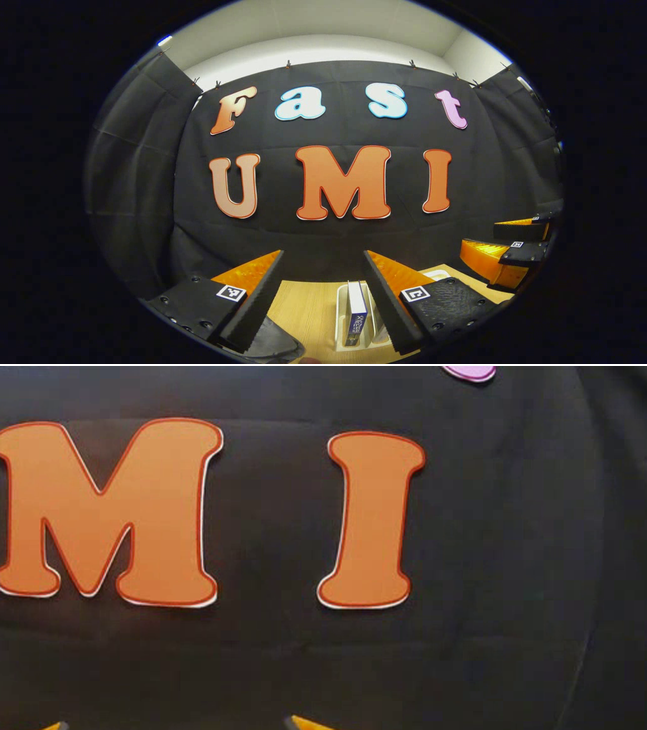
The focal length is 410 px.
Give the depth of the point at [319, 515] relative to the camera. Give it in centimeters. No need to be exact. Just the number.
63
Find the real distance, not the image one, between the point at [203, 686] and the point at [305, 684]. Give it in centimeters. No need to be exact. Just the number.
18
Estimate the camera's range to the point at [338, 627]. Give it in centimeters. No need to be exact. Just the number.
67
What depth does the camera see the point at [145, 712] at? Give it in centimeters. No need to be exact. Just the number.
62
Measure the straight-line distance from the point at [145, 712] to the point at [397, 399]. Give it in centimeters. No need to be exact. Just the number.
76
Taking depth into account, what's the distance between the point at [319, 515] and the point at [365, 548]? Give it in centimeters. No need to be exact. Just the number.
10
Work out how far the point at [305, 684] is from the camera's viewpoint. Give it in centimeters. No need to be exact. Just the number.
68
